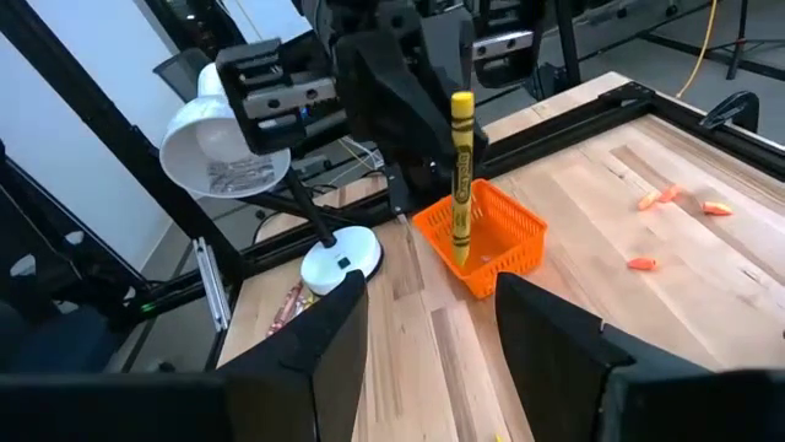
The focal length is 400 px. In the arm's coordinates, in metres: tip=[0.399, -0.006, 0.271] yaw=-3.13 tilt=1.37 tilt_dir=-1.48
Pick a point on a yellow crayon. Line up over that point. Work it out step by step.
Yellow crayon: at (461, 97)
Where the gripper would land: below the image
Offset right in the image ≈ 0.024 m
Offset up in the image ≈ 0.075 m
Image right, in the arm's axes = (cos(yaw), sin(yaw)) = (cos(-3.13), sin(-3.13)) = (-1.000, -0.012)
Image up, in the arm's axes = (-sin(yaw), cos(yaw)) = (0.012, -1.000)
Move = offset right × image right + offset up × image up = 0.024 × (-1.000, -0.012) + 0.075 × (0.012, -1.000) = (-0.023, -0.075) m
Target = tip + move = (0.399, -0.006) + (-0.023, -0.075) = (0.376, -0.081) m
Length of the move = √((-0.023)² + (-0.075)²) = 0.078 m
Lined up to begin with (within 0.02 m)? 0.078 ≥ 0.02, so no
